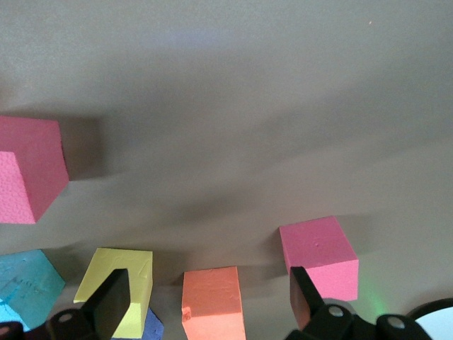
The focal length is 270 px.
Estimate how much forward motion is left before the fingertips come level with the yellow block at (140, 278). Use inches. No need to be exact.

4 inches

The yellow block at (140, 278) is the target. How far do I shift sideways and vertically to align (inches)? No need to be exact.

3 inches left and 2 inches down

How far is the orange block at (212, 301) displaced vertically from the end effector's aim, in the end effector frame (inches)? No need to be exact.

4 inches down

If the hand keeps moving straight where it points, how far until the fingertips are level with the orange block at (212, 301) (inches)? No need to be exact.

4 inches

